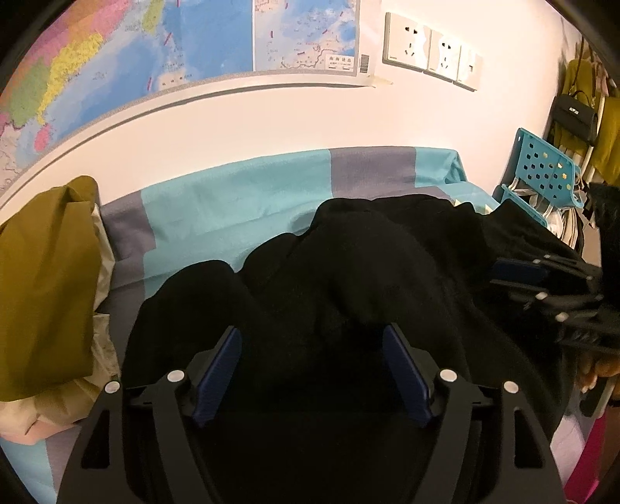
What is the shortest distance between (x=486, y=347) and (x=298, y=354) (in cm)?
11.2

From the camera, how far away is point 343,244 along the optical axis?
5.46 inches

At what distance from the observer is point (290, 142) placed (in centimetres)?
27.8

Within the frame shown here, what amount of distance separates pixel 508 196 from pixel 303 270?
0.798 m

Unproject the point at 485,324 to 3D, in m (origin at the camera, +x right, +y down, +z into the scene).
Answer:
(0.111, 0.038, 0.117)

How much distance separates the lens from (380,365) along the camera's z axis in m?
0.106

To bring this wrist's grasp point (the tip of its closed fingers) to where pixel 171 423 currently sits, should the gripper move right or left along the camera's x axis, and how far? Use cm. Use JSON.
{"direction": "left", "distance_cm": 3.8}

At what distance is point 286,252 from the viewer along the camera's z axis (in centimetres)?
15.3

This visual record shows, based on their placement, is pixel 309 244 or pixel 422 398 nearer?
pixel 422 398

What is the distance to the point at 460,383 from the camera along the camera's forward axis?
6.0 cm

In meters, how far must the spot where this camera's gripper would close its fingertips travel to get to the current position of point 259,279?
0.042

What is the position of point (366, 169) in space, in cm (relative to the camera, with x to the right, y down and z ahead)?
(8.4, -14.3, 33.0)

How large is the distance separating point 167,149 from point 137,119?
58mm

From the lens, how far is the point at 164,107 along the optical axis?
0.612 ft

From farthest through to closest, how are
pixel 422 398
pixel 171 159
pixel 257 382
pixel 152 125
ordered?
1. pixel 171 159
2. pixel 152 125
3. pixel 257 382
4. pixel 422 398

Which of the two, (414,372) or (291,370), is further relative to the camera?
(291,370)

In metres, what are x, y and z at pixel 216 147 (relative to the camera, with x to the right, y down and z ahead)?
(-0.115, -0.143, 0.247)

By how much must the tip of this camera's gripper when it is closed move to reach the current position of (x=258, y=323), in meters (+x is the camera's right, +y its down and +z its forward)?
(-0.027, -0.004, -0.010)

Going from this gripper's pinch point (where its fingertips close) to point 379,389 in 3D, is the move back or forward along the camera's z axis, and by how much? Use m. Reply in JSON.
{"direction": "back", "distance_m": 0.031}

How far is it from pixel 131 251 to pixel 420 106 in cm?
46.5

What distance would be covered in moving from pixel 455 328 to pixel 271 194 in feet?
0.835

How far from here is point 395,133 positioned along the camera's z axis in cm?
32.0

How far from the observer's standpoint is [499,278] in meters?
0.131

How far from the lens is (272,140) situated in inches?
10.57

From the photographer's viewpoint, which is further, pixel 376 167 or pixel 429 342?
pixel 376 167

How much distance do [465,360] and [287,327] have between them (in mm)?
100

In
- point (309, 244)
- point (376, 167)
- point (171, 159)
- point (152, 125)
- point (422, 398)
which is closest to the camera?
point (422, 398)
